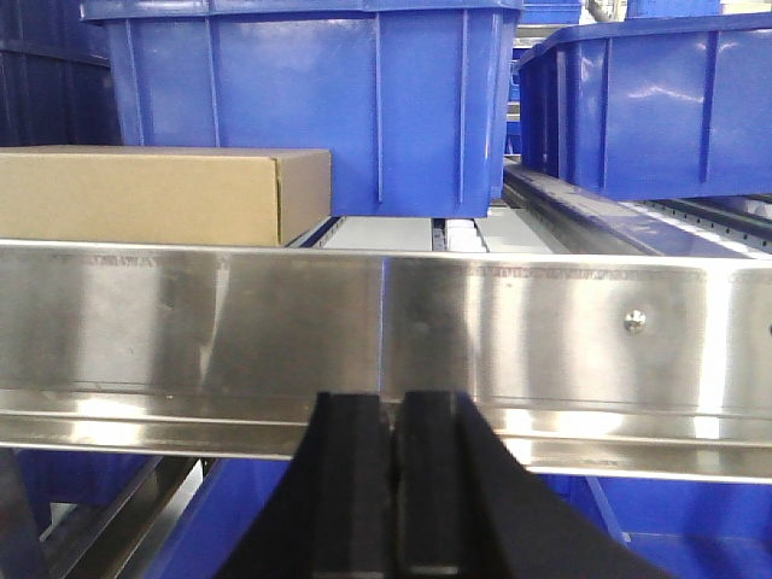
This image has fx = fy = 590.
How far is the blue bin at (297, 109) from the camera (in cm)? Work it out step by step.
Physical size ≈ 30.1 cm
Edges: (117, 109), (506, 109)
Apparent size = 506 - 117 = 389 px
Distance from the camera = focal length * physical size / apparent size = 590 * 30.1 / 389 = 45.7 cm
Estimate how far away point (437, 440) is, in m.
0.097
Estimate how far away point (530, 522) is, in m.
0.072
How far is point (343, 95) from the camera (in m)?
0.445
